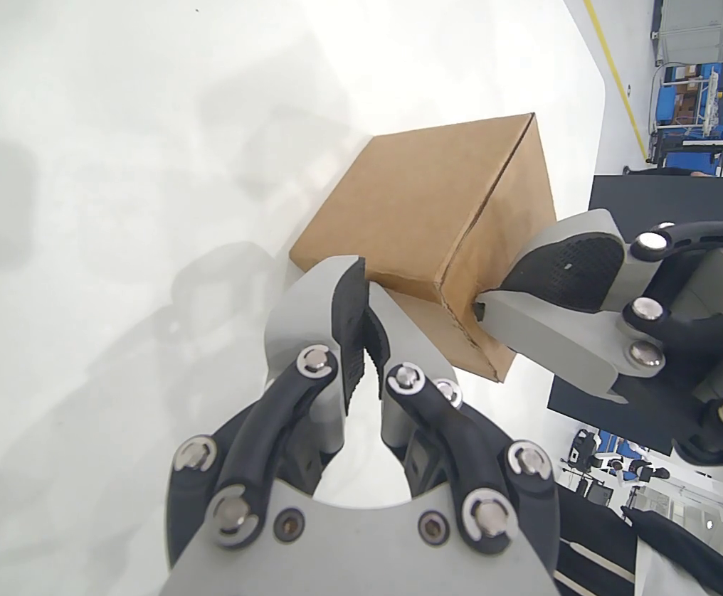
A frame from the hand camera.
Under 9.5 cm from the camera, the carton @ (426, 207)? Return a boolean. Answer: false
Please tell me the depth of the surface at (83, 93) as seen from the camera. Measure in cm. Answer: roughly 9.4 cm
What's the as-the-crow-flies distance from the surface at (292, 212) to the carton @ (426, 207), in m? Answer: roughly 0.062 m
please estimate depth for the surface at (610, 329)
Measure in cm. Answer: roughly 10.1 cm
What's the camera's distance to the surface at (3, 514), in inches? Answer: roughly 3.9 in
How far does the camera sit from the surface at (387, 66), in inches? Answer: roughly 6.9 in
